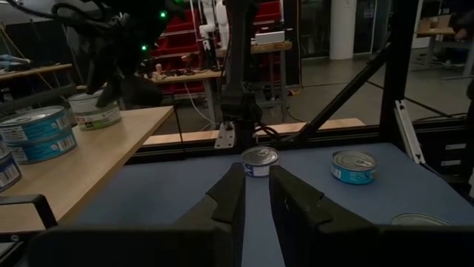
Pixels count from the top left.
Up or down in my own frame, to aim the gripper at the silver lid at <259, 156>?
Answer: down
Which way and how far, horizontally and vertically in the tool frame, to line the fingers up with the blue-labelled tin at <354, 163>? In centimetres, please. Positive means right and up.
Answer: (21.7, -15.7)
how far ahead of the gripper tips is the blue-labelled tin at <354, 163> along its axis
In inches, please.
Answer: 12.9
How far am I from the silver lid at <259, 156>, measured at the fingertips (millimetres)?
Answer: 438
